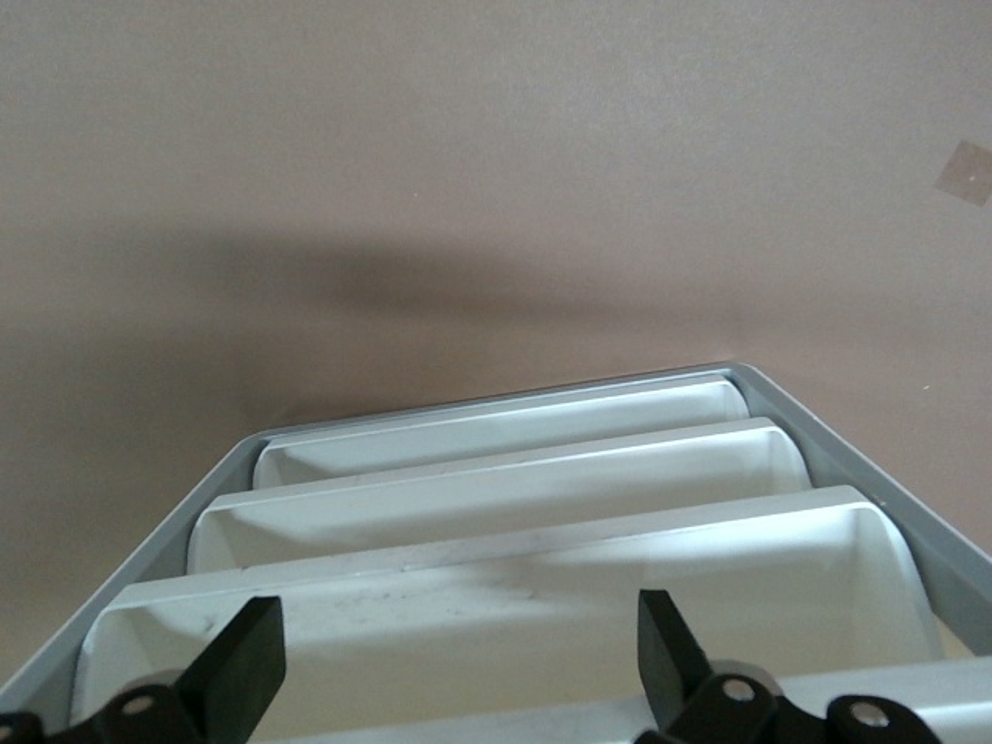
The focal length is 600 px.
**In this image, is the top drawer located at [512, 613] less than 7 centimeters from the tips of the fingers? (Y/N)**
Y

